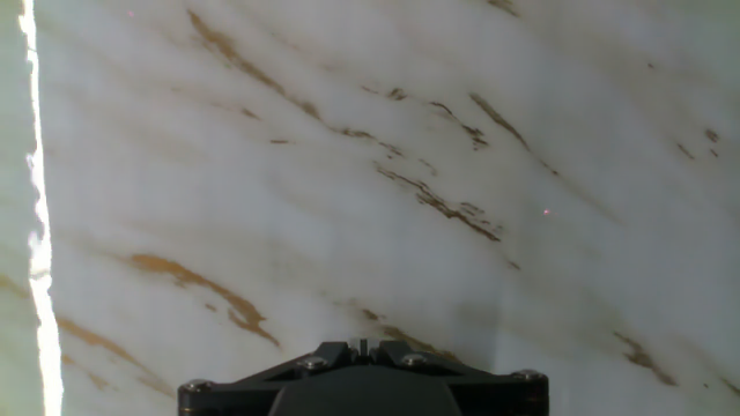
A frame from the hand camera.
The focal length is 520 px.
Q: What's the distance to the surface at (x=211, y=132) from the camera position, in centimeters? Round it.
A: 32 cm
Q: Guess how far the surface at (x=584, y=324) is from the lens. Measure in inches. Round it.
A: 13 in
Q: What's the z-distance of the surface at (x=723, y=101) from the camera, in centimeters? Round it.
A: 30 cm
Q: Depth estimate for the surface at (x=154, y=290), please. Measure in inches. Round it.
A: 13 in
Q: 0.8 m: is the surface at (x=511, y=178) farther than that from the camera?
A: no
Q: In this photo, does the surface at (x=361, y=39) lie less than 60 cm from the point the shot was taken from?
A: yes
